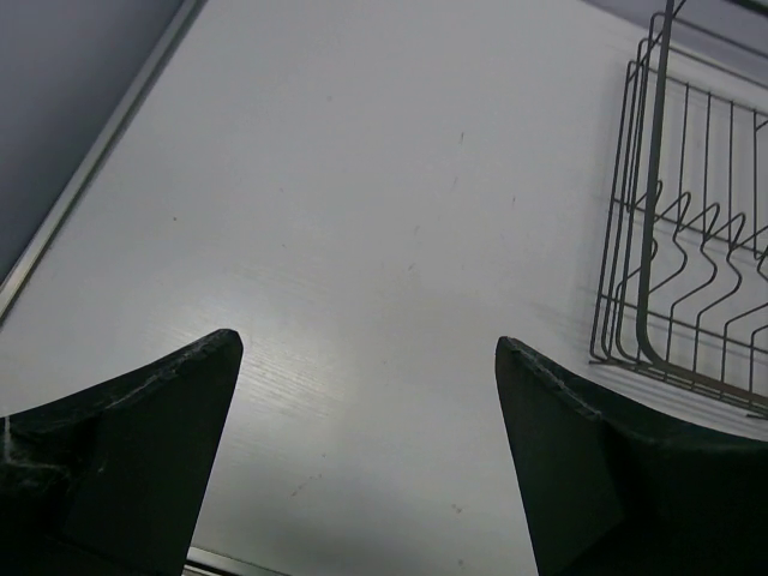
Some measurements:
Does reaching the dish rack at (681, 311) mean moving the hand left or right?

right

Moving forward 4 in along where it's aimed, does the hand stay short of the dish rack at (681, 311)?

Yes

